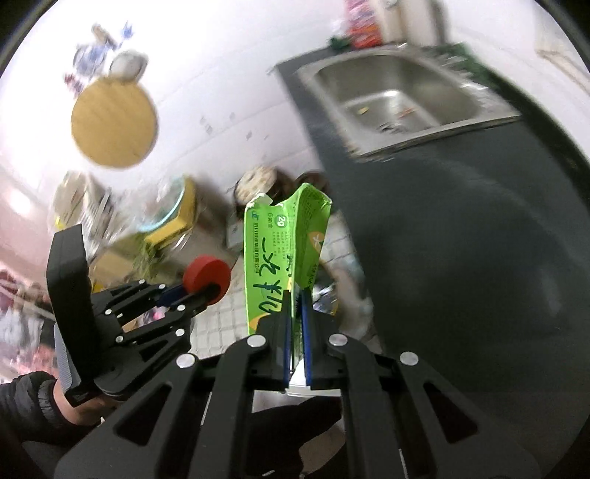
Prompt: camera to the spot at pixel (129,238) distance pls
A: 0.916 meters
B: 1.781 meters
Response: A: 0.916 meters

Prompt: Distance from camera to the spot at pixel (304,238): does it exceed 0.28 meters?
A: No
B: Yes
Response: A: No

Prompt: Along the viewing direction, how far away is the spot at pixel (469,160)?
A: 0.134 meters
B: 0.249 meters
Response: B: 0.249 meters

